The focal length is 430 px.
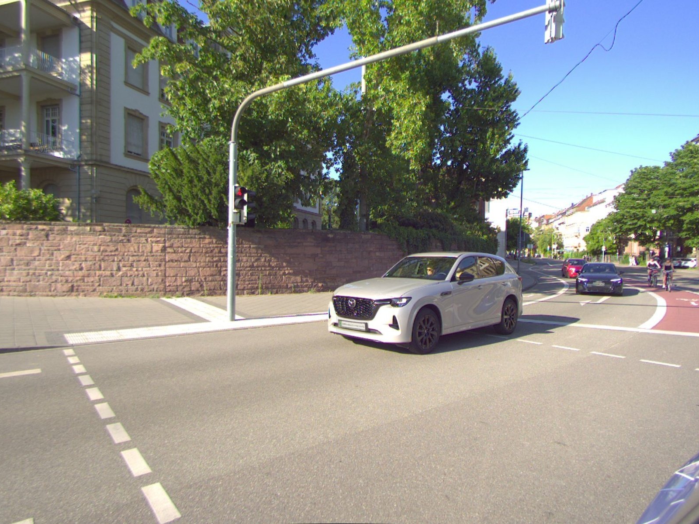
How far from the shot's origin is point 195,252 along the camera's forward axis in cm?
1456

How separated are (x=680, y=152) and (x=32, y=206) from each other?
224 feet

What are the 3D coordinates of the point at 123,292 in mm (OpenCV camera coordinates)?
(-7293, 955, 13860)

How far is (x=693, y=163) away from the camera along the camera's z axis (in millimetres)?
53853

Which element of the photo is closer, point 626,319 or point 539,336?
point 539,336

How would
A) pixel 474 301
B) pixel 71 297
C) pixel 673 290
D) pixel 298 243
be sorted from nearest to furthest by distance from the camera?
1. pixel 474 301
2. pixel 71 297
3. pixel 298 243
4. pixel 673 290

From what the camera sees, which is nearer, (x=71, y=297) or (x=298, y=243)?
(x=71, y=297)

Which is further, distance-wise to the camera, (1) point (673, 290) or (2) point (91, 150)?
(2) point (91, 150)

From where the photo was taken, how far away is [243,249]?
1520cm

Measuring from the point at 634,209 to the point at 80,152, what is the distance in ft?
237

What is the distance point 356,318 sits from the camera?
24.5ft

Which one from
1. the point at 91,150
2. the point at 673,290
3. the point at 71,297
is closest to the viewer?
the point at 71,297

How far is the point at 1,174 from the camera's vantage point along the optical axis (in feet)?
87.8

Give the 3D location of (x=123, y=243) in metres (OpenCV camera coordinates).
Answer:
(-7.27, -0.57, 13.84)

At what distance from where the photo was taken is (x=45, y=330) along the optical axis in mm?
8371

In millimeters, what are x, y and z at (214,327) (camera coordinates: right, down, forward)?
(-2941, 1378, 9423)

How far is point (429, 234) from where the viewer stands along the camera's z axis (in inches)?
796

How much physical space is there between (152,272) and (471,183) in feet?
82.4

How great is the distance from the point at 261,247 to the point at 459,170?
22984mm

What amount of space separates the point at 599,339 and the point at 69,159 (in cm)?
2747

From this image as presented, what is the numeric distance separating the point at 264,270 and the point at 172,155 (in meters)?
4.81

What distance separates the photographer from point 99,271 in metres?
13.6

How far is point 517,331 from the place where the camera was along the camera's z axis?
9.21 meters
